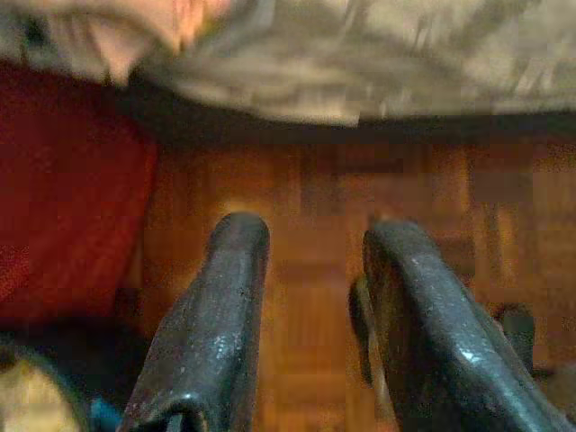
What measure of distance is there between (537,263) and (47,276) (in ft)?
2.68

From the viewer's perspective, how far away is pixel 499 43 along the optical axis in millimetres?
364

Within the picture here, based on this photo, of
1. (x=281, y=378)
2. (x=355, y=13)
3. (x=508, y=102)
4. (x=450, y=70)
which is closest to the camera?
(x=355, y=13)

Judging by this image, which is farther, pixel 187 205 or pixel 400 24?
pixel 187 205

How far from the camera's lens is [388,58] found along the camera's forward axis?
37.5 centimetres

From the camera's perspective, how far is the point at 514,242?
69.5 cm

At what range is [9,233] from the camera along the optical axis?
1.303ft

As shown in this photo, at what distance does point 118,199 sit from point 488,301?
0.68 meters

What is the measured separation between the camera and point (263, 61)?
0.37 m

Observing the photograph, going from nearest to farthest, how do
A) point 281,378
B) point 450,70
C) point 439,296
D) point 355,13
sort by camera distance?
point 439,296
point 355,13
point 450,70
point 281,378

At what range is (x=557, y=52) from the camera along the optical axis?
0.39 m

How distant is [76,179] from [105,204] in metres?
0.08

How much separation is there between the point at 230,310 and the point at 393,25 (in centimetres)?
34.8

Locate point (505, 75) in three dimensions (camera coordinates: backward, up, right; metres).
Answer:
(-0.414, 0.161, 0.247)

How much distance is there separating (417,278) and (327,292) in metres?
0.63

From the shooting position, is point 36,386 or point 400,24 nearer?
point 400,24

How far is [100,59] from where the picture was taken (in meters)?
0.30

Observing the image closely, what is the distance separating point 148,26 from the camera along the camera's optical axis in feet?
0.89

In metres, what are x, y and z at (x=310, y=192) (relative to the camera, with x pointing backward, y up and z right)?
(-0.705, 0.045, 0.038)

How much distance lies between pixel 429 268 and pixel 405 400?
0.088 feet

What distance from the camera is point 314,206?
2.301 feet

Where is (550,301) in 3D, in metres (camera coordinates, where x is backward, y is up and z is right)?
(-0.675, -0.161, 0.488)

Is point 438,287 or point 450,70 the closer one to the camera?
point 438,287
